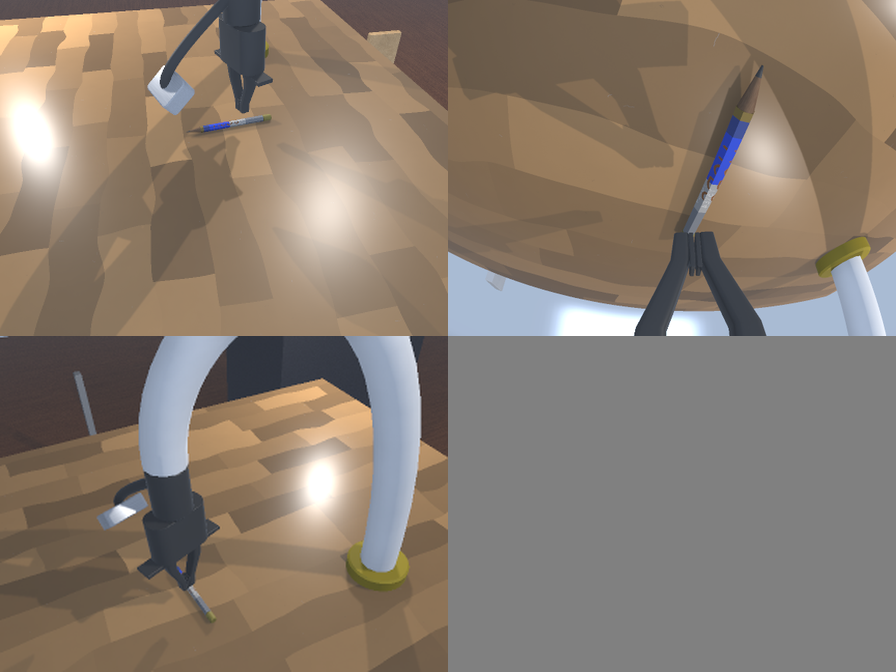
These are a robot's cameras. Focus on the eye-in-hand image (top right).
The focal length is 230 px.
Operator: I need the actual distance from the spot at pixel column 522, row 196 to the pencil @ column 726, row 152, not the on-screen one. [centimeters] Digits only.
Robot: 15
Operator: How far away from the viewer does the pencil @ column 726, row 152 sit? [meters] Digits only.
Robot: 0.11
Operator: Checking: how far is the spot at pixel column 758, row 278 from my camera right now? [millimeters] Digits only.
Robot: 273
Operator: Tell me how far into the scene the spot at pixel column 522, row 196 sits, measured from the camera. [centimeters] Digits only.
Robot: 15
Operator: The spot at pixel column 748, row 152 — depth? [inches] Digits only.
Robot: 5
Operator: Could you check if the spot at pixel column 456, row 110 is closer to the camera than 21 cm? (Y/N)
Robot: Y.
